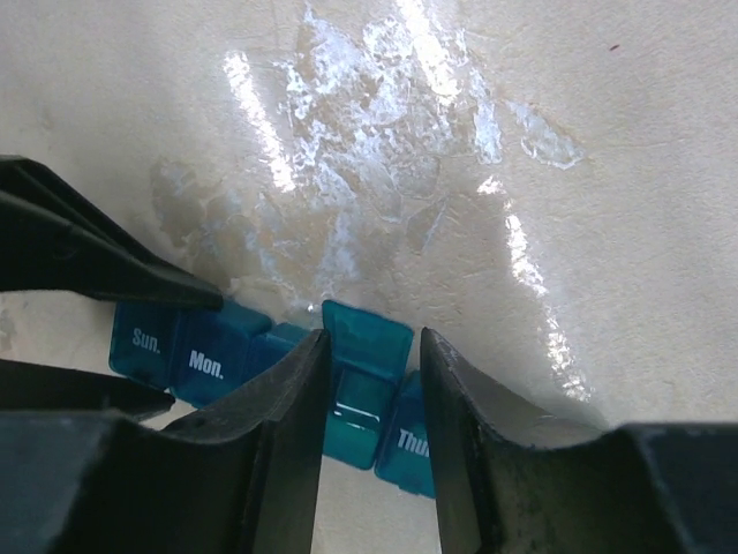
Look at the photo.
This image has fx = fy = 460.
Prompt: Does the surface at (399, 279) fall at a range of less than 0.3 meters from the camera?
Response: yep

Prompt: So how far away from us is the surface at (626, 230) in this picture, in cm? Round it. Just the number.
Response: 16

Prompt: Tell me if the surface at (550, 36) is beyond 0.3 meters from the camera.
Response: nope

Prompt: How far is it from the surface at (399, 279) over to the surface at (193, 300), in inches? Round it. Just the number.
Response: 3

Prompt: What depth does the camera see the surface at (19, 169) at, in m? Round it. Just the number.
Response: 0.13

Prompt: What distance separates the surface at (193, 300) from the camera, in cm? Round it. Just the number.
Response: 16

